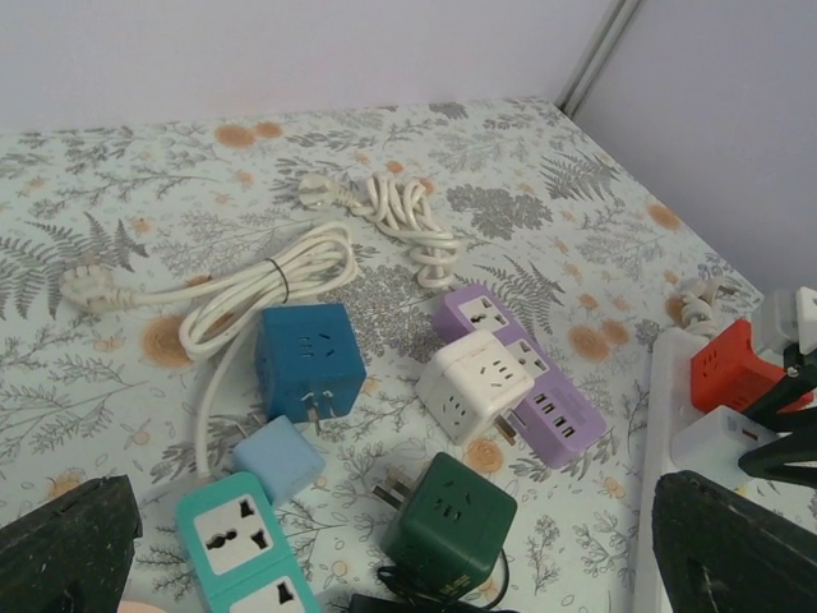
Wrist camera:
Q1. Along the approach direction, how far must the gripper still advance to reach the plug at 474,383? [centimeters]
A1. Approximately 24.7 centimeters.

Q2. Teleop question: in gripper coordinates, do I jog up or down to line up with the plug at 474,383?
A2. In gripper coordinates, pointing straight at the plug at 474,383 requires the gripper to move down.

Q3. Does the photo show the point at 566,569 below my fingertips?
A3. Yes.

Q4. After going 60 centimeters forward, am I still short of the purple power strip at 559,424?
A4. no

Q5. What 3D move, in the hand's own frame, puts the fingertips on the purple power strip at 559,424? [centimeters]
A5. It's 12.9 centimeters right, 18.5 centimeters down and 26.8 centimeters forward in the gripper's frame.

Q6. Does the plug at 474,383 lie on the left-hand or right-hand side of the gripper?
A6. I'm going with right.

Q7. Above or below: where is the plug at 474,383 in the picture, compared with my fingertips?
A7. The plug at 474,383 appears above the fingertips in the picture.

